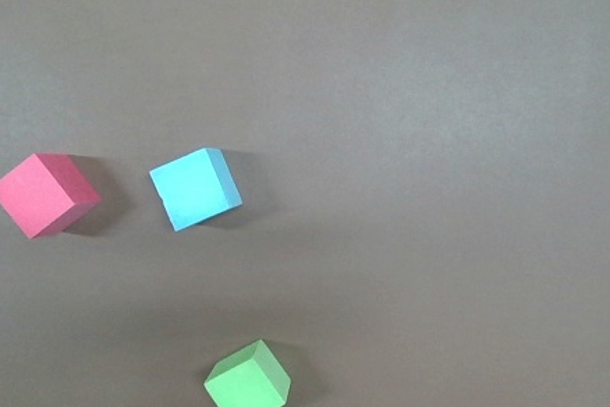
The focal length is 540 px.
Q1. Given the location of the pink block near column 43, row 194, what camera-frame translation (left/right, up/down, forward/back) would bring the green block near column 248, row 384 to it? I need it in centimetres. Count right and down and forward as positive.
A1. [-18.8, -18.4, -2.8]

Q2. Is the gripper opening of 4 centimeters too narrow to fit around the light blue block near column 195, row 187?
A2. yes

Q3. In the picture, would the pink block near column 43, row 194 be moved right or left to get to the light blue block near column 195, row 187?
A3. right

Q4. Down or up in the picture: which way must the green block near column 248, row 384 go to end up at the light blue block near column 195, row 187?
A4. up

